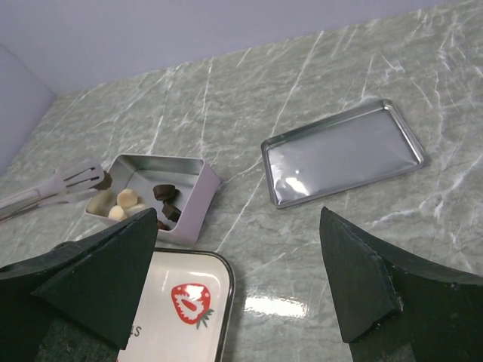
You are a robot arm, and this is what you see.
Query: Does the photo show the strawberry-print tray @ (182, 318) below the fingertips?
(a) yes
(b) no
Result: (a) yes
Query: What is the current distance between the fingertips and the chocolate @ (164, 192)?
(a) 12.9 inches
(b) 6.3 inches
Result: (a) 12.9 inches
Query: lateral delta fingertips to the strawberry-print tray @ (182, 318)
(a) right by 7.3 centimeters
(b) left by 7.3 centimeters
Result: (b) left by 7.3 centimeters
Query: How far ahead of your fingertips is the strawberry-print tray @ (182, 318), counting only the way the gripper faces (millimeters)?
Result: 16 millimeters
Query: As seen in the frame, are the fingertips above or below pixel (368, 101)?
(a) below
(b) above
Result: (a) below
